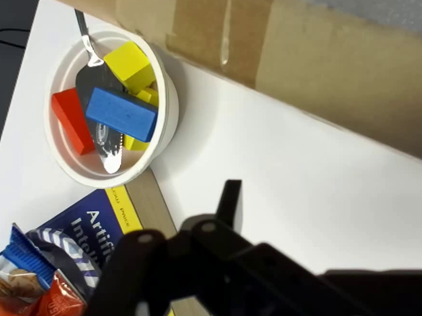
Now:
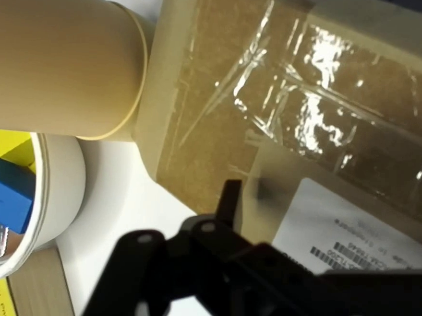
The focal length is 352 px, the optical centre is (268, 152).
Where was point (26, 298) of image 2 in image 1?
[140, 203]
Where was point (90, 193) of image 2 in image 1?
[183, 119]
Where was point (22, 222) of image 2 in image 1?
[148, 131]
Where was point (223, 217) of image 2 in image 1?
on the gripper
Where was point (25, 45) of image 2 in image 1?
out of view
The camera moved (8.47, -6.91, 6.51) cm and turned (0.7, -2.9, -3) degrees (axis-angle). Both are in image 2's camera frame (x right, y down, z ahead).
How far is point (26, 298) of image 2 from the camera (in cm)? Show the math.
In image 1: (140, 203)
Lens distortion: small
Corrected for the turn = (140, 203) rotated by (-0.7, 2.9, 3) degrees = (157, 200)
Shift in x = 157 - 26 = 131 px
Pixels from centre = 157 - 268 = -111 px
Depth = (focal length * move right - pixels from centre * move ahead) / shift = (352 * 8.47 - (-111) * 6.51) / 131 = (2981.44 - (-722.61)) / 131 = 3704.05 / 131 = 28.3 cm
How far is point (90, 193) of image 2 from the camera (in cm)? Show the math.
In image 1: (183, 119)
Lens distortion: small
Corrected for the turn = (183, 119) rotated by (-0.7, 2.9, 3) degrees = (203, 120)
Shift in x = 203 - 90 = 113 px
Pixels from centre = 203 - 268 = -65 px
Depth = (focal length * move right - pixels from centre * move ahead) / shift = (352 * 8.47 - (-65) * 6.51) / 113 = (2981.44 - (-423.15)) / 113 = 3404.59 / 113 = 30.1 cm
